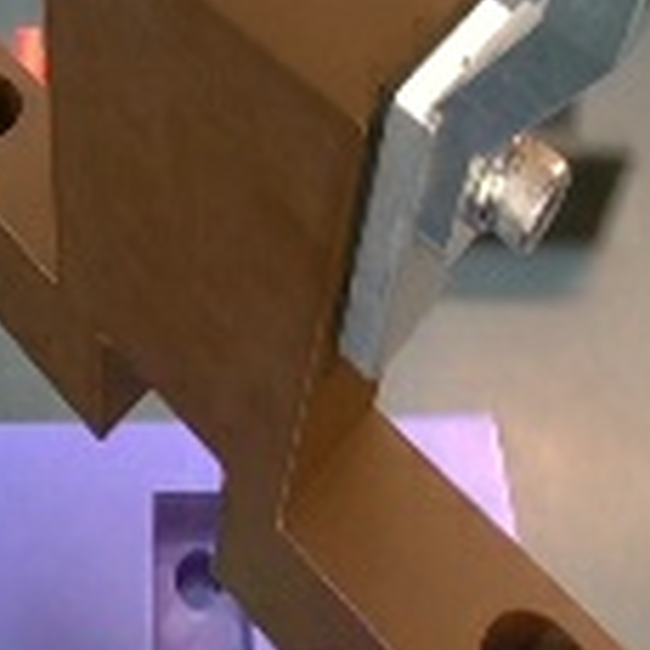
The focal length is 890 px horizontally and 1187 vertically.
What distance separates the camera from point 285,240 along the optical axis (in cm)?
13.3

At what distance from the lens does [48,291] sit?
0.638ft

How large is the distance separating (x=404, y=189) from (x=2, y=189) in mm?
120

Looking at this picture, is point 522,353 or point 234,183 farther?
point 522,353

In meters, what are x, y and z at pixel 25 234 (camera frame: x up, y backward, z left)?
(0.016, -0.196, 0.069)

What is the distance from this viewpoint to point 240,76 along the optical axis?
0.126m

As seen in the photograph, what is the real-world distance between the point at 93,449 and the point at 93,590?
1.72 inches

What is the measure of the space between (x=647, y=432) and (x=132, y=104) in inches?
13.54

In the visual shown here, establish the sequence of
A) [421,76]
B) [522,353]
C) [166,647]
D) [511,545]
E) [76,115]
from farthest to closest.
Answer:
[522,353]
[166,647]
[511,545]
[76,115]
[421,76]

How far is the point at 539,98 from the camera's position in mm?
107

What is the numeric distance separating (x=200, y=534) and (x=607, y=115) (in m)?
0.320

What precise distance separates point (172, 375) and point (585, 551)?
274 millimetres

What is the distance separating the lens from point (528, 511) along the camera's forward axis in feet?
1.329

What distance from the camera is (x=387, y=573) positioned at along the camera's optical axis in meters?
0.171

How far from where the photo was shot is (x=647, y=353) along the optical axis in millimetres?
456

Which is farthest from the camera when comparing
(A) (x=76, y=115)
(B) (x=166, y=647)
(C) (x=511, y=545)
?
(B) (x=166, y=647)

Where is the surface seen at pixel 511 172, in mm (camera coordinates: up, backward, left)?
(14, -117, -23)

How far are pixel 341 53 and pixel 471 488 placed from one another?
9.32 inches

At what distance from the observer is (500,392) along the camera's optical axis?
1.425 feet

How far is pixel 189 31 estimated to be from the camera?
129 mm

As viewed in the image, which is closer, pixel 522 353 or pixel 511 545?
pixel 511 545

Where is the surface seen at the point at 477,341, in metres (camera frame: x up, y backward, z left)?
(-0.006, -0.447, -0.072)

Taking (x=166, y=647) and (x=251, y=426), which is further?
(x=166, y=647)
